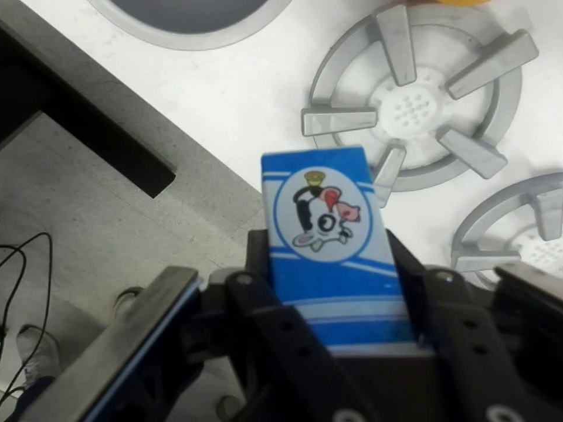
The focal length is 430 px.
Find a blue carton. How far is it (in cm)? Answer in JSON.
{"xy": [336, 244], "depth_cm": 13.9}
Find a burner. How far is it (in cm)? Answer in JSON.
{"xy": [403, 68], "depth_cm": 25.9}
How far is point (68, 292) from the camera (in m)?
1.16
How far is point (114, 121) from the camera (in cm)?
86.4
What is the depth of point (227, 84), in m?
0.29
